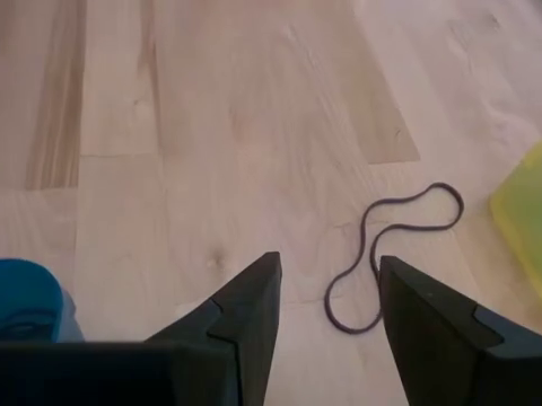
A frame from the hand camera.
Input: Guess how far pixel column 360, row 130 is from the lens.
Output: 279 millimetres
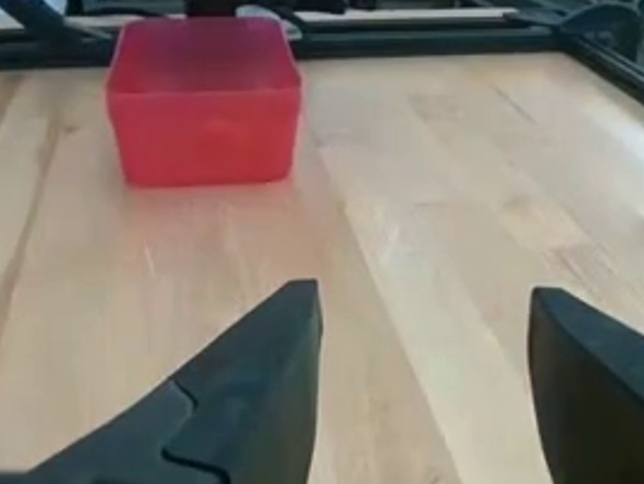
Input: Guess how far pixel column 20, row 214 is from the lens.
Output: 479 millimetres
